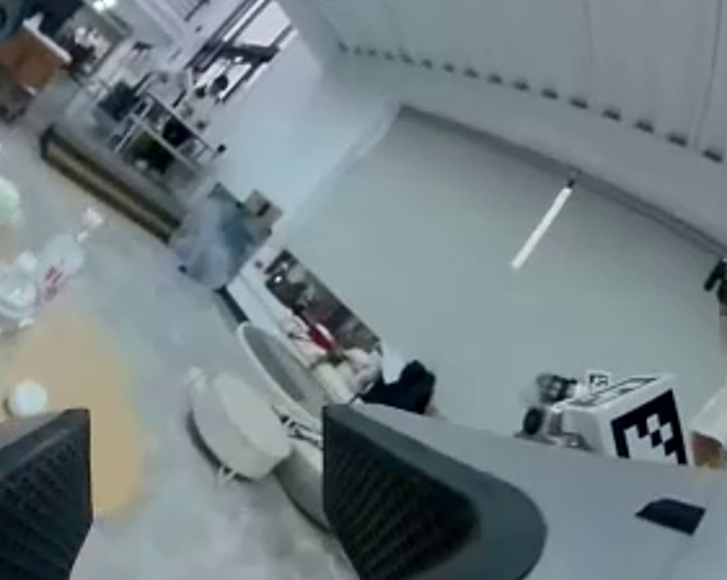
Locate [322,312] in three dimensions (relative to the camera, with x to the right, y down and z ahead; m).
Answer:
(-0.333, 0.185, 3.331)

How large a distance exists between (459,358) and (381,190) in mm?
1561

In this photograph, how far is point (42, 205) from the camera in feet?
5.606

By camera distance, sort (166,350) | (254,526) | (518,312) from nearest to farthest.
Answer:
1. (254,526)
2. (166,350)
3. (518,312)

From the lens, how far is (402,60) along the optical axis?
363.5 centimetres

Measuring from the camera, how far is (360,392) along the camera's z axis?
2.745 m

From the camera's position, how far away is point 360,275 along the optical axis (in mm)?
3327

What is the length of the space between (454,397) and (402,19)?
2.982m

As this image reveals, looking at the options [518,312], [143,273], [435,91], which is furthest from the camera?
[435,91]

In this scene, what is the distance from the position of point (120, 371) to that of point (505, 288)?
2702 mm

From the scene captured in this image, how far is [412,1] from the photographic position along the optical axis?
2740 millimetres

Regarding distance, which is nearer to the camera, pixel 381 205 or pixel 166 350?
pixel 166 350

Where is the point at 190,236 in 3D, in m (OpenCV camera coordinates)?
(-1.500, -0.451, 3.208)

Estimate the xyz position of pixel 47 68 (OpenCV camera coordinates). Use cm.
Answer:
(-229.8, -170.1, 199.7)

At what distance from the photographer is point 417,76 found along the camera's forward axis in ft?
11.609

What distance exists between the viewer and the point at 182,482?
4.053ft

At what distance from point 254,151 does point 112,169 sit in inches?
66.06

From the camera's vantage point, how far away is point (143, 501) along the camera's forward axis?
3.329ft

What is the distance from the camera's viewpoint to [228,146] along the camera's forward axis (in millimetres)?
4267

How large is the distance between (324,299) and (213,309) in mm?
935

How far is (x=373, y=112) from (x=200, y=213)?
191.9cm

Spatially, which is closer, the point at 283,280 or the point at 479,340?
the point at 479,340

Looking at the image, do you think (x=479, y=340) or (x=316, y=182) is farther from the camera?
(x=316, y=182)
